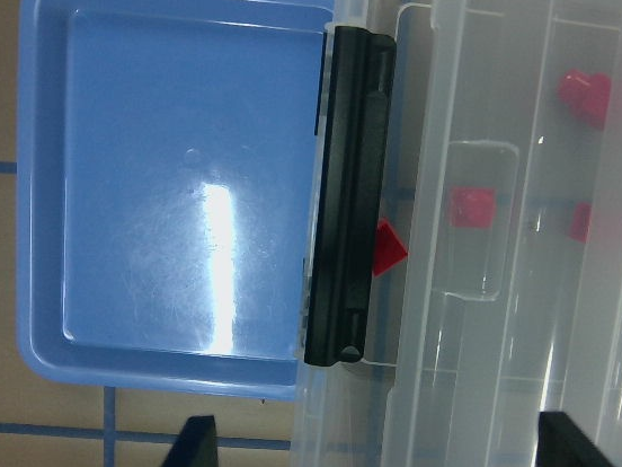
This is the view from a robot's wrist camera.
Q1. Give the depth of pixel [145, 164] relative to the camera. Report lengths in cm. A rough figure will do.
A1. 45 cm

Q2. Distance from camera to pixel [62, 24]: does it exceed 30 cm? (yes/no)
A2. yes

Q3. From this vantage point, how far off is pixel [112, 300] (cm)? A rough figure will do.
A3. 46 cm

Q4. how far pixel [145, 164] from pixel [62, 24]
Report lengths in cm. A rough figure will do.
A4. 13 cm

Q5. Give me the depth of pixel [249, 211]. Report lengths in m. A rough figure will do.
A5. 0.45 m

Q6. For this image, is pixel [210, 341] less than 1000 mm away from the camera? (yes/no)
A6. yes

